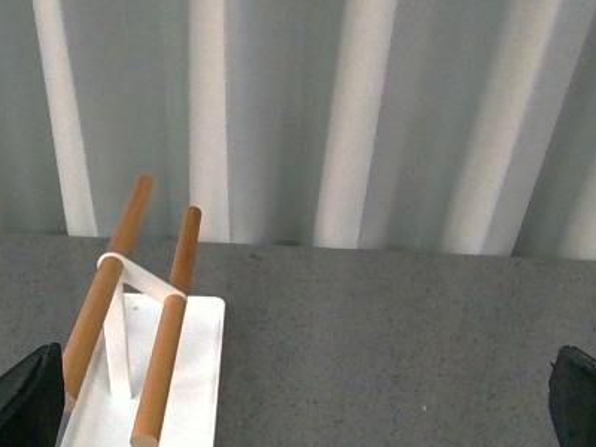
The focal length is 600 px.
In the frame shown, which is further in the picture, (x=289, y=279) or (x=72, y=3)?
(x=289, y=279)

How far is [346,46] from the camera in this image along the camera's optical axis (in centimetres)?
58.5

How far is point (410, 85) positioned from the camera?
0.60m

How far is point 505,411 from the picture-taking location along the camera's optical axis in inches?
19.26

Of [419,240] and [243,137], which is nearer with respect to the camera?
[243,137]

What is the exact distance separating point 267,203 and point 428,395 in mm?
282

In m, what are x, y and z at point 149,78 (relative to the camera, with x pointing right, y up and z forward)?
(-0.154, 0.151, 0.612)

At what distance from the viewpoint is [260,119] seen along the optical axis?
0.61m

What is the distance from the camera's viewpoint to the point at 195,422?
445mm

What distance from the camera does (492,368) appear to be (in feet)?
1.76

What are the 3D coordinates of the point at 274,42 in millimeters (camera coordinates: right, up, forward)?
(-23, 174, 579)

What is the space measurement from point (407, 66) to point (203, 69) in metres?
0.20

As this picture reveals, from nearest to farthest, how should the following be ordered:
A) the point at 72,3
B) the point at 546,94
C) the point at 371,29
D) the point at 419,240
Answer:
1. the point at 72,3
2. the point at 371,29
3. the point at 546,94
4. the point at 419,240

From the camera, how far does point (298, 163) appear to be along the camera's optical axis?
0.67 metres

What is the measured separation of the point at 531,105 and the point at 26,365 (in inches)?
23.83

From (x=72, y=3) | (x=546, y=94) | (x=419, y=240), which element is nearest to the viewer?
(x=72, y=3)

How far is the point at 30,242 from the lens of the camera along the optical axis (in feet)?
2.12

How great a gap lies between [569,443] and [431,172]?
0.60 meters

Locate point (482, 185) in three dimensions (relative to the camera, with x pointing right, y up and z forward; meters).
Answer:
(0.199, 0.041, 0.668)

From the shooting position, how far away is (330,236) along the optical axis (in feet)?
2.27

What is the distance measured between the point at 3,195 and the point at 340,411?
459 millimetres

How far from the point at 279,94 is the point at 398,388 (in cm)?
30.8

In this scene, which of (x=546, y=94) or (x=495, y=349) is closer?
(x=495, y=349)
